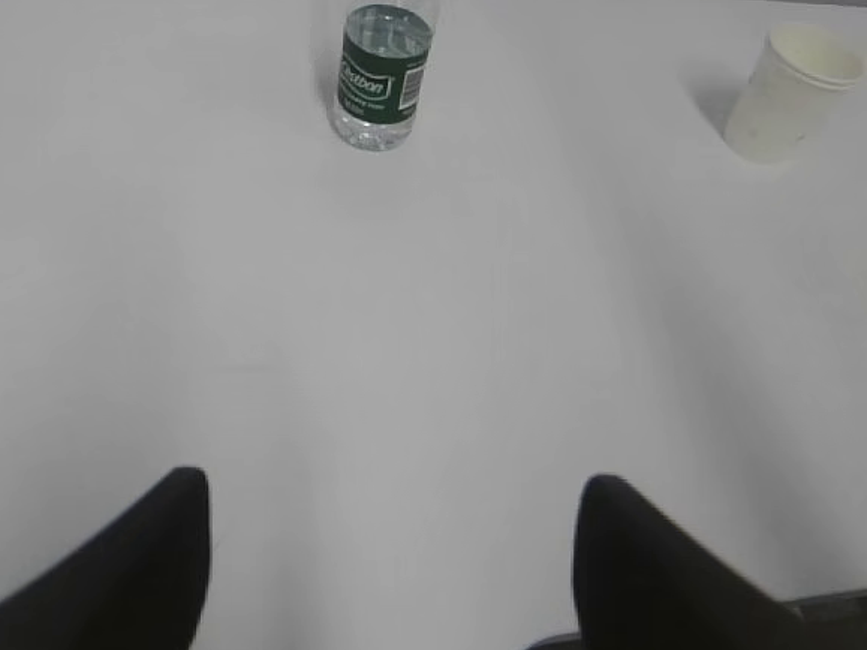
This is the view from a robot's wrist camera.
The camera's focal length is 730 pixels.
To drag a cursor across this photo from the bottle seen at (393, 12) to the cup seen at (804, 72), which way would you move the mouse, right or left?
right

If a caption for this image read 'the bottle seen at (393, 12) is on the left, the cup seen at (804, 72) is on the right', would the caption contain an error?
no

